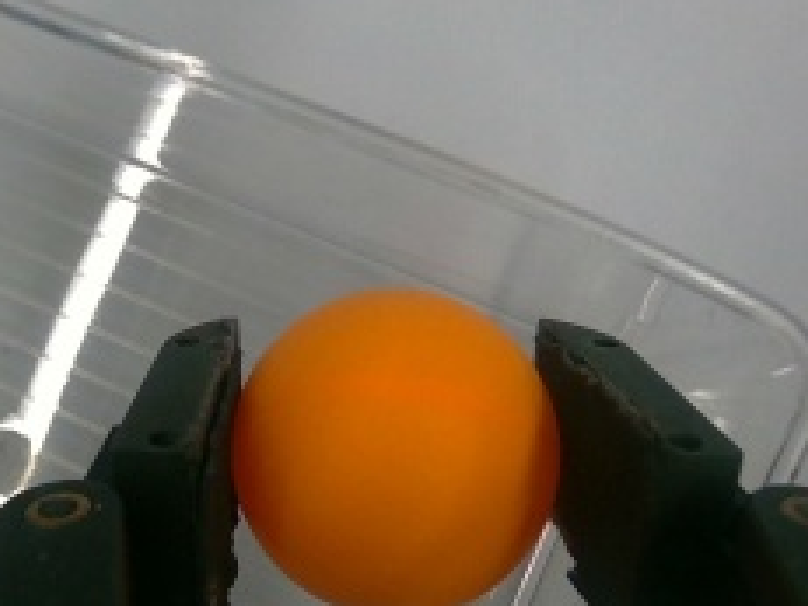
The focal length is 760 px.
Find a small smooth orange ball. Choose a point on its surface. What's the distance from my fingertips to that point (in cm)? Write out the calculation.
Where the fingertips would meet: at (386, 383), depth ≈ 11.4 cm
Small smooth orange ball: at (397, 429), depth ≈ 7.3 cm
Forward = object depth − fingertip depth = 7.3 − 11.4 = -4.1 cm
Right of the fingertips ≈ -0.2 cm
Down from the fingertips ≈ 0.2 cm
Distance = √(forward² + right² + down²) = √((-4.1)² + (-0.2)² + 0.2²) = 4.1 cm
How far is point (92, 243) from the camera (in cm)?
18.2
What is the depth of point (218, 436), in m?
0.076
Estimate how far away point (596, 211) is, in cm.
17.7
